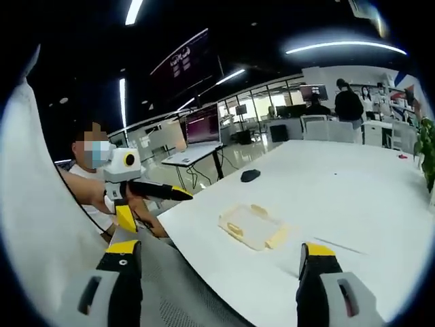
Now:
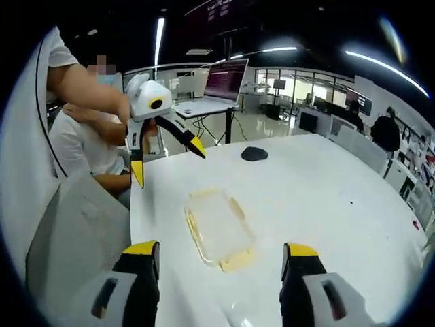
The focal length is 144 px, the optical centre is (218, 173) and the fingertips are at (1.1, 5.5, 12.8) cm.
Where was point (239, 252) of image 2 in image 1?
[274, 233]
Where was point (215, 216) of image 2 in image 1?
[246, 221]
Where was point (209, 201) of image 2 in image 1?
[238, 214]
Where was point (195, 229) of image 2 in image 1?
[240, 232]
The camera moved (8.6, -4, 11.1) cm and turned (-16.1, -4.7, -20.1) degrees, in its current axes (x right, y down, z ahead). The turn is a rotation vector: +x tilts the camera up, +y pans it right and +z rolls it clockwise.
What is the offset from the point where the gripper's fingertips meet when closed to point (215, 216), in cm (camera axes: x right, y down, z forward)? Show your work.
Match in image 1: (246, 221)
Lens distortion: small
Without the rotation = (246, 221) rotated by (16.1, 4.7, 20.1) degrees = (246, 188)
Parallax in x = 246 − 215 = 31 px
Pixels from centre = 246 − 218 = 28 px
Depth = (focal length × move right − pixels from centre × move ahead) / parallax = (144 × 8.6 − 28 × 11.1) / 31 = (1238.4 − 310.8) / 31 = 927.6 / 31 = 29.9 cm
Right of the camera ≈ -0.7 cm
Down from the camera ≈ 9.2 cm
Offset = (right, down, depth) − fingertips = (-0.7, 9.2, 29.9) − (1.1, 5.5, 12.8) = (-1.8, 3.7, 17.1) cm
Between the fingers? no
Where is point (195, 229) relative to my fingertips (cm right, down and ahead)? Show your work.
Match in image 1: (240, 232)
Lens distortion: small
Without the rotation = (240, 232) rotated by (16.1, 4.7, 20.1) degrees = (236, 195)
Parallax in x = 236 − 195 = 41 px
Pixels from centre = 236 − 218 = 18 px
Depth = (focal length × move right − pixels from centre × move ahead) / parallax = (144 × 8.6 − 18 × 11.1) / 41 = (1238.4 − 199.8) / 41 = 1038.6 / 41 = 25.3 cm
Right of the camera ≈ -4.3 cm
Down from the camera ≈ 10.5 cm
Offset = (right, down, depth) − fingertips = (-4.3, 10.5, 25.3) − (1.1, 5.5, 12.8) = (-5.4, 5.0, 12.5) cm
Between the fingers? no
